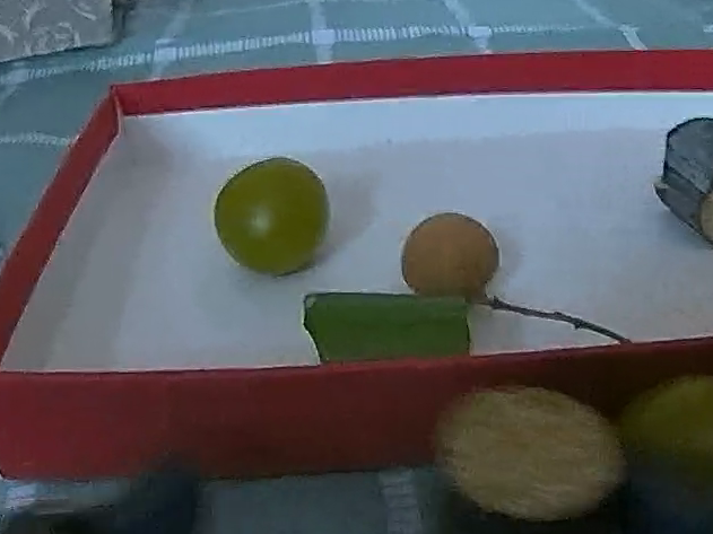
| straight-line distance the green round fruit near (276, 203) to the stem near (495, 305) | 7.0 centimetres |
| measured depth of the red-rimmed white tray | 23.1 centimetres |
| the green round fruit near (276, 203)_width | 3.4 centimetres |
